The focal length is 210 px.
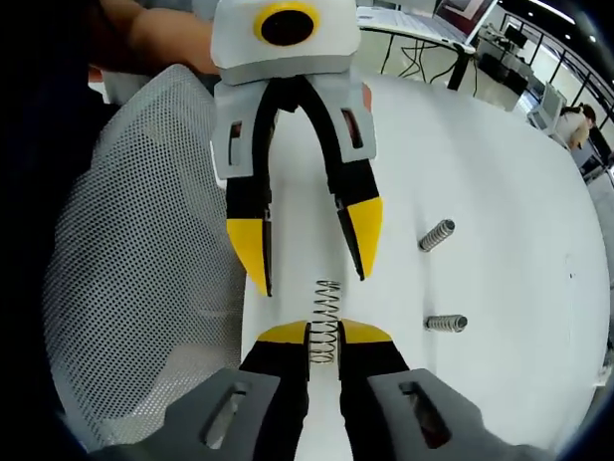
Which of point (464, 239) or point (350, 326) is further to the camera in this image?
point (464, 239)

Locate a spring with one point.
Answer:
(326, 299)

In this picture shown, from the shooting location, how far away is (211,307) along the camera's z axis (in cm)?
19.8

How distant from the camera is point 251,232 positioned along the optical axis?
11.1 centimetres

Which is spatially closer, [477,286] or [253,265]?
[253,265]

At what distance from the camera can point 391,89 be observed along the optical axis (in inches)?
13.38

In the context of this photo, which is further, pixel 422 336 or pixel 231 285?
pixel 231 285

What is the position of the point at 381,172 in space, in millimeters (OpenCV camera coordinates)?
(94, -74, 249)

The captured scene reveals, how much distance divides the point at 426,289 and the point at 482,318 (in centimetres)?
9.1

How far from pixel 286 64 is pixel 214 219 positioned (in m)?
0.177

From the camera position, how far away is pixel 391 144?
0.270m

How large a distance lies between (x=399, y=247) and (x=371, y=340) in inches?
5.84

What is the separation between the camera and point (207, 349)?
172mm

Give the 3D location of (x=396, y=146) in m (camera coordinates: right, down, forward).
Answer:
(0.128, -0.121, 0.268)

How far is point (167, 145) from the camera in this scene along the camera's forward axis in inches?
5.99

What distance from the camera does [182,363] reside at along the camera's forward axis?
14.5cm

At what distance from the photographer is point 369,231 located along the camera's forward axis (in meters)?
0.112

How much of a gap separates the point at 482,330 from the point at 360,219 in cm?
21.5
